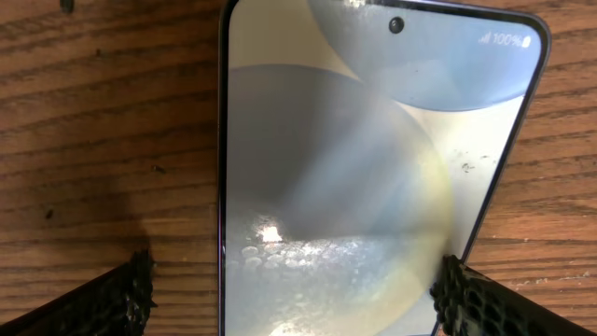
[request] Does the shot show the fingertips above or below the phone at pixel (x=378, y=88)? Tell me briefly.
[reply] The fingertips appear below the phone at pixel (x=378, y=88) in the shot.
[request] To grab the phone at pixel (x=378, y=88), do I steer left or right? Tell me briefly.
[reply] Right, that's it.
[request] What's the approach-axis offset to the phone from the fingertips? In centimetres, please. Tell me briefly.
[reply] Approx. 0.8 centimetres.
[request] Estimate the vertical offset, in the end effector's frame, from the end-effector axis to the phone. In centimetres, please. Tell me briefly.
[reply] 5.6 centimetres up.
